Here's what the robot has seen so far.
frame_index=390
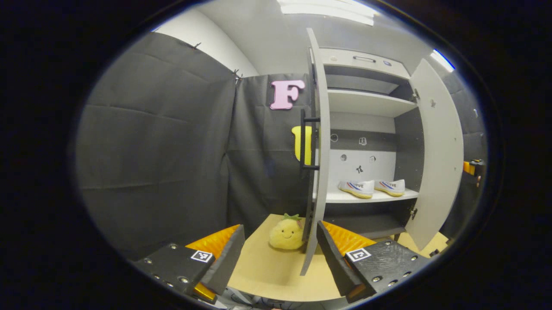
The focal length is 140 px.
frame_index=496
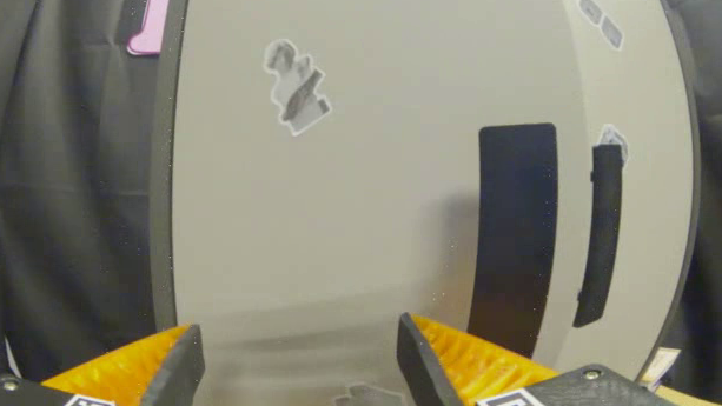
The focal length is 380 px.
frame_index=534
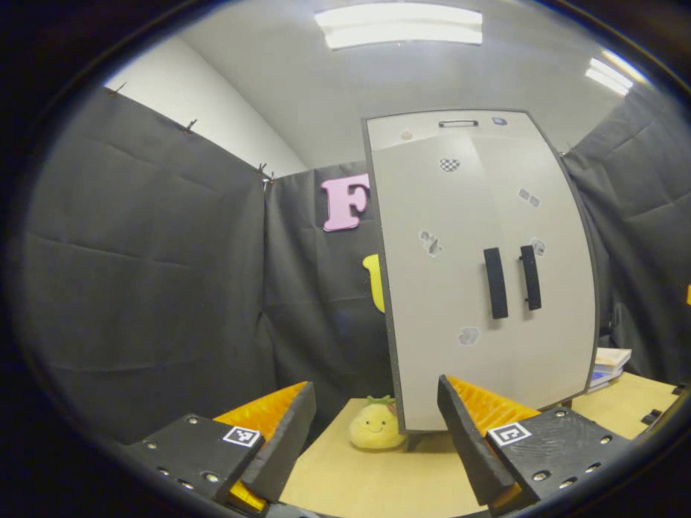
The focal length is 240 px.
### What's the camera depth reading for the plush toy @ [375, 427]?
The plush toy @ [375, 427] sits about 0.597 m away.

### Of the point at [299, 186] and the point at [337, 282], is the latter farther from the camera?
no

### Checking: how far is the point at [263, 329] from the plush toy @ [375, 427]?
~0.747 m

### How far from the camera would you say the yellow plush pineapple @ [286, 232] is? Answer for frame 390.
Around 0.645 m.

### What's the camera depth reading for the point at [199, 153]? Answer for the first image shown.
Somewhere near 0.840 m.

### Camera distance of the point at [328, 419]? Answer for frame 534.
The depth is 1.049 m.

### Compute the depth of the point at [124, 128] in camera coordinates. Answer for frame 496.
About 0.745 m from the camera.

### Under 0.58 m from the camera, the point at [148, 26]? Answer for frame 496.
no

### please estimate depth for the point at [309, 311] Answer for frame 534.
I'd estimate 1.136 m.

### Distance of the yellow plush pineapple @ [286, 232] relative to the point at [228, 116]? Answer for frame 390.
Around 1.102 m.

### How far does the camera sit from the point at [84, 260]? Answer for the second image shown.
Approximately 0.722 m.

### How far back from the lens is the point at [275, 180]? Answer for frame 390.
The point at [275, 180] sits about 1.082 m away.

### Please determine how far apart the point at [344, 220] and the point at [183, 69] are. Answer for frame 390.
Around 1.527 m, point to point.

